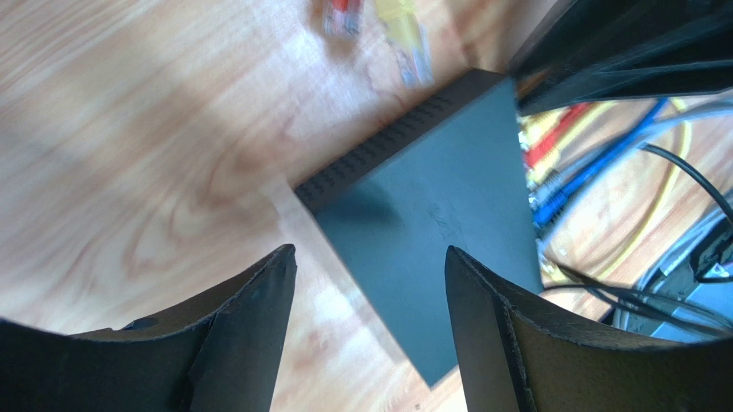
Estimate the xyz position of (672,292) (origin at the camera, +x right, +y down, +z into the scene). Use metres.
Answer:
(0.371, 0.103, 0.454)

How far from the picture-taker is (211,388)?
0.236 feet

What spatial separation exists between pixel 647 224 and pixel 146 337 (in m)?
0.41

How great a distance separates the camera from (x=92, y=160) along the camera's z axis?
0.388 ft

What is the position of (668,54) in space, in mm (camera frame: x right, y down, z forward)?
(107, -56, 132)

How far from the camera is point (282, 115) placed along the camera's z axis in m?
0.14

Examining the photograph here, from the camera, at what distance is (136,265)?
0.14 m

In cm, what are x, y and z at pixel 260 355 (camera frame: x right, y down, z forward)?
(-3.1, 4.0, 10.2)

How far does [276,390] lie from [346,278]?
76mm

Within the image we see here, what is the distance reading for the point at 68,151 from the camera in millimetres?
114

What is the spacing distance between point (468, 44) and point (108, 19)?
0.14 metres

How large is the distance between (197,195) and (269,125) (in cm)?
3.8

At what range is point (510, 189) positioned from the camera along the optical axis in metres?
0.18

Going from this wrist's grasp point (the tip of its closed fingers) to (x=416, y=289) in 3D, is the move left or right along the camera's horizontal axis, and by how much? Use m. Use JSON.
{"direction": "right", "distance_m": 0.023}

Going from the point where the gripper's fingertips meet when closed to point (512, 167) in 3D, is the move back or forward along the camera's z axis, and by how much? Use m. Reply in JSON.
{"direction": "forward", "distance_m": 0.028}

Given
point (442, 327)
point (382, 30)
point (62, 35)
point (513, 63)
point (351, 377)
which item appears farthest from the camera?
point (351, 377)

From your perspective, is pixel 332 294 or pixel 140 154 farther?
pixel 332 294

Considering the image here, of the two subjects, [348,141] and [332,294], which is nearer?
[348,141]

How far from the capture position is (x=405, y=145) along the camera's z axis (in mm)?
148

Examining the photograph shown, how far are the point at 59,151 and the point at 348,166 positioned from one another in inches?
3.75

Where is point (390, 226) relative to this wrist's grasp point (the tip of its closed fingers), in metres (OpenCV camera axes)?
(0.009, -0.012, 0.009)

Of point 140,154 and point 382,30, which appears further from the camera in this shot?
point 382,30

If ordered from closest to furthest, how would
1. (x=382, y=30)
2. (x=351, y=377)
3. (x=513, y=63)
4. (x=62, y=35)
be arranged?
(x=62, y=35) < (x=382, y=30) < (x=513, y=63) < (x=351, y=377)

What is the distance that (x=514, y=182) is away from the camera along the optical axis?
7.19 inches

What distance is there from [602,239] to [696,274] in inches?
9.68

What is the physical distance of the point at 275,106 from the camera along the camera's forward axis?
0.455 ft

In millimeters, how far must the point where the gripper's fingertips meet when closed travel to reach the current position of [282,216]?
42
